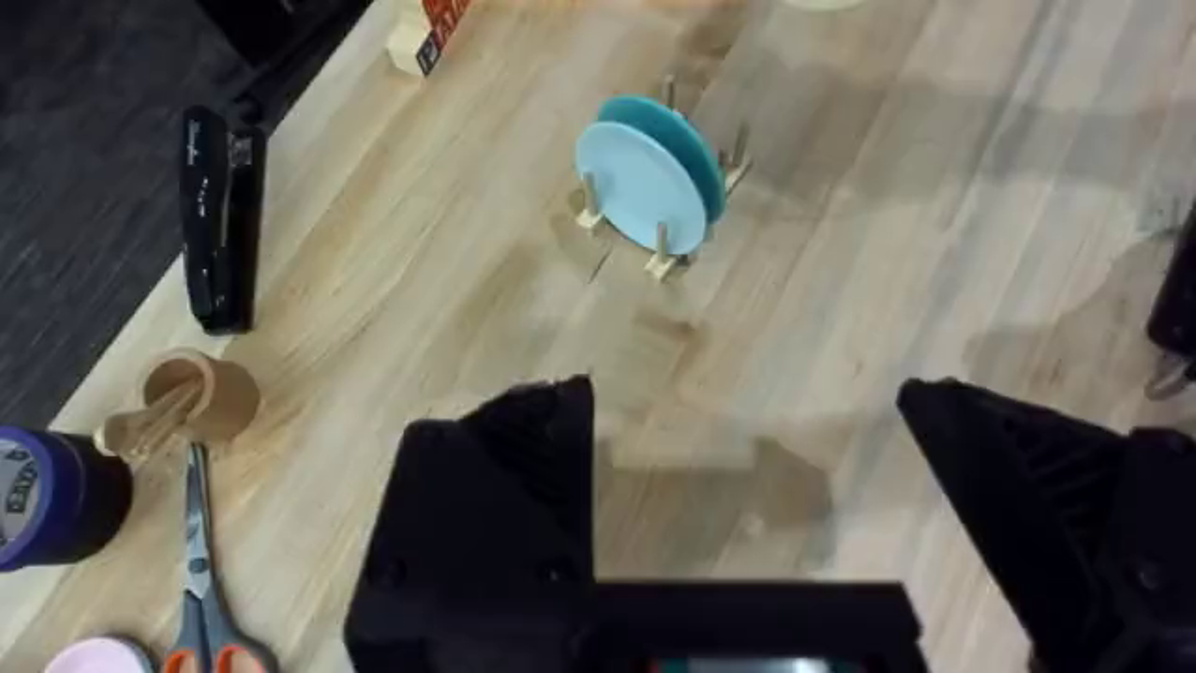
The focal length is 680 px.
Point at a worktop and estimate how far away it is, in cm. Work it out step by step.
Position in the image: (897, 281)
Edges: (122, 336), (1142, 336)
Size in the image = 1142 − 122 = 1020 px
Actual size ≈ 78.6 cm
Depth = focal length × actual size ÷ size in the image = 680 × 78.6 ÷ 1020 = 52.4 cm
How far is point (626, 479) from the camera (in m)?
0.494
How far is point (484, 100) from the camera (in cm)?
58.9
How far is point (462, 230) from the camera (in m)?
0.557
